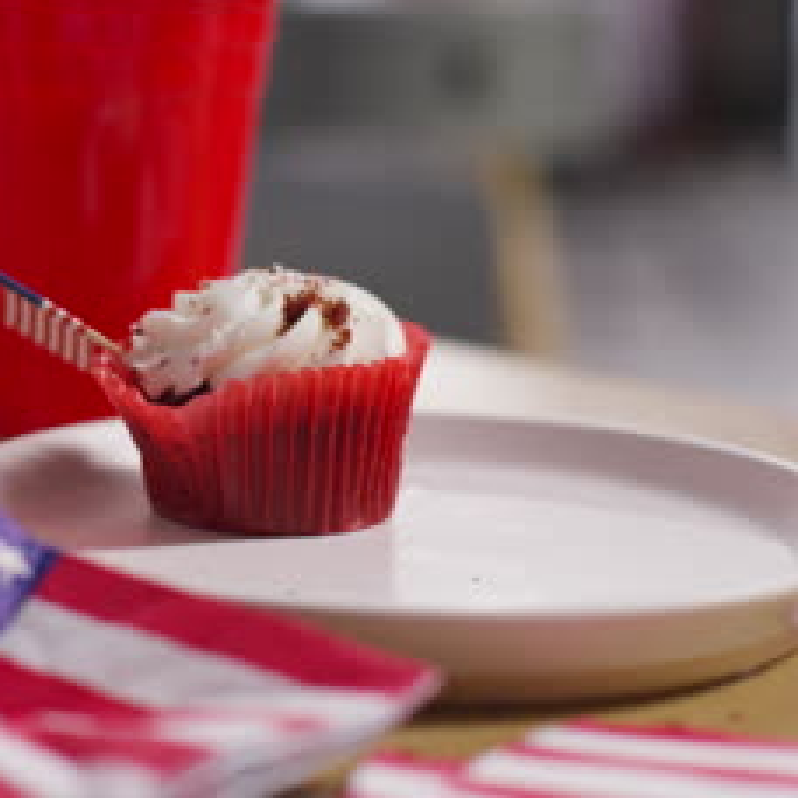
Question: Compute the depth of the white ceramic plate in camera coordinates.
(1) 0.630m
(2) 1.172m
Answer: (1)

Question: How far does the red cupcake liner lie from the point of view of this shot?
(1) 0.397m
(2) 0.245m
(3) 1.041m
(4) 0.643m
Answer: (4)

Question: From the camera's point of view, is the white frosting swirl or the red plastic cup farther away?
(1) the red plastic cup
(2) the white frosting swirl
Answer: (1)

Question: Range to the american flag at (50, 323)?
(1) 0.705m
(2) 0.499m
Answer: (1)

Question: Give me the depth of point (344, 670).
(1) 0.180m
(2) 0.879m
(3) 0.305m
(4) 0.518m
Answer: (4)

Question: how far away is point (775, 652) from the camera in this shot
(1) 0.586m
(2) 0.285m
Answer: (1)

Question: What's the depth of point (334, 355) in this frame?
(1) 0.356m
(2) 0.659m
(3) 2.259m
(4) 1.220m
Answer: (2)

Question: Based on this photo, what's the distance between point (344, 670) and point (775, 652)?
(1) 0.016m
(2) 0.031m
(3) 0.059m
(4) 0.112m
Answer: (4)

